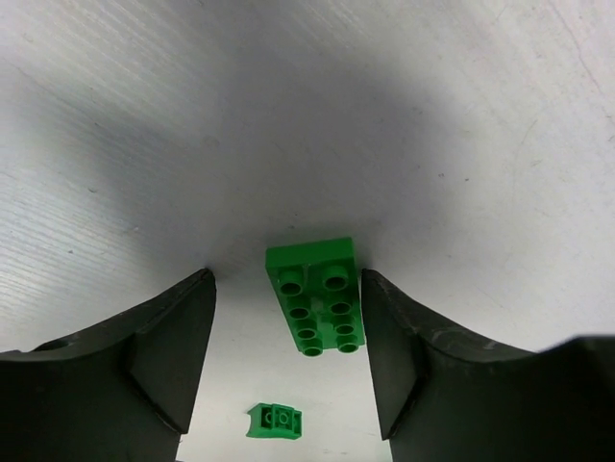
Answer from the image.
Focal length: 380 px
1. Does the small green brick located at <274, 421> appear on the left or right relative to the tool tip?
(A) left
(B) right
A
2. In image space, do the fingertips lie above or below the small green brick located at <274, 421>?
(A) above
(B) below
A
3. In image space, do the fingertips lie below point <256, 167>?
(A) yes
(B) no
A
